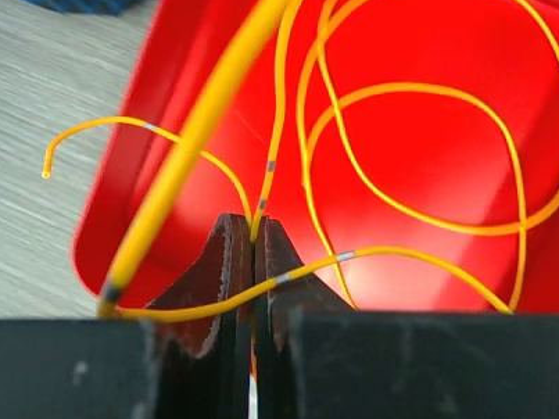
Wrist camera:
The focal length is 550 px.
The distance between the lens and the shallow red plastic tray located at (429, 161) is 10 inches.
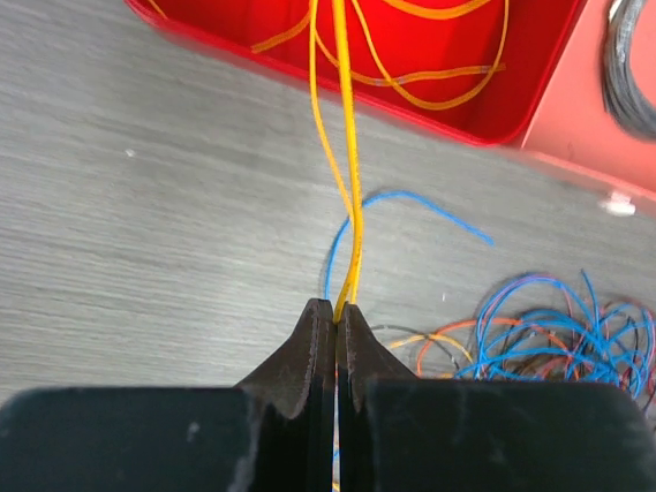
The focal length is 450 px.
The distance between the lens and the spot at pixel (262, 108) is 9 inches.
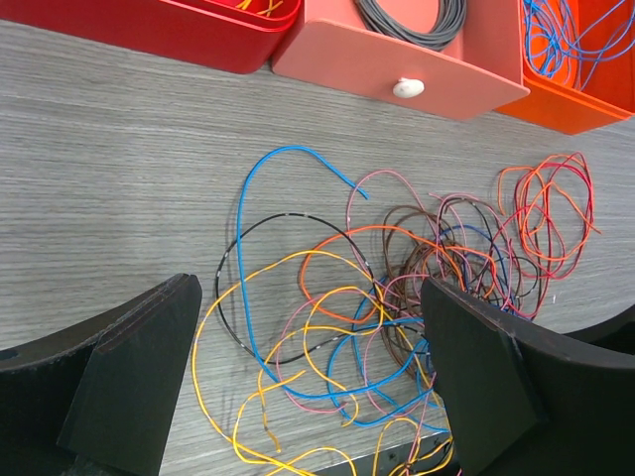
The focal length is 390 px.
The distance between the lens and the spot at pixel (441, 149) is 13 inches.
